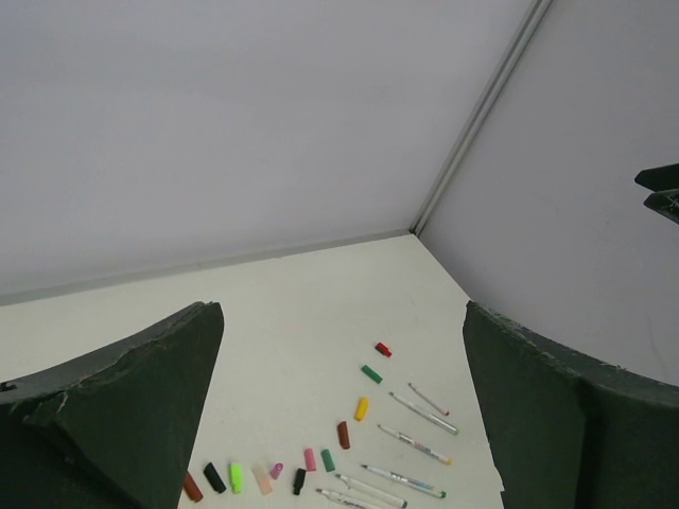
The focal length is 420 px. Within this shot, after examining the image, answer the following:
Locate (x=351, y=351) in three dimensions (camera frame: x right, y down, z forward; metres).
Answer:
(0.022, 0.175, 0.784)

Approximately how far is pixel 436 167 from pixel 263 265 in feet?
1.597

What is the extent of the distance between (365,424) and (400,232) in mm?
578

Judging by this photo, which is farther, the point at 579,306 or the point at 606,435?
the point at 579,306

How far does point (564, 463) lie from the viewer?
7.9 cm

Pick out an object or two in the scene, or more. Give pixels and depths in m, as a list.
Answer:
- corner post [479, 117]: 0.934 m

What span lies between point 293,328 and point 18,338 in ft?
1.407

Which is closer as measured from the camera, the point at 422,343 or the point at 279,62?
the point at 279,62

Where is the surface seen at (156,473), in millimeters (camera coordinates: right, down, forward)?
(-44, 52, 99)

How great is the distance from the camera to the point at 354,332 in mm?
819

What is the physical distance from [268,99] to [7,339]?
1.766 feet

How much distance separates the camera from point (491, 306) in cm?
100.0

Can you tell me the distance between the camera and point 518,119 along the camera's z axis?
2.856 ft

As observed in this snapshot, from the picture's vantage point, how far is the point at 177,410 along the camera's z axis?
111mm

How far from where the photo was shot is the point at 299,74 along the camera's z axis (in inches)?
26.06

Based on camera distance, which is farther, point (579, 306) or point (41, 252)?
point (579, 306)

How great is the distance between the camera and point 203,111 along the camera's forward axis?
624mm

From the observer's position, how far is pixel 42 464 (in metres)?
0.064
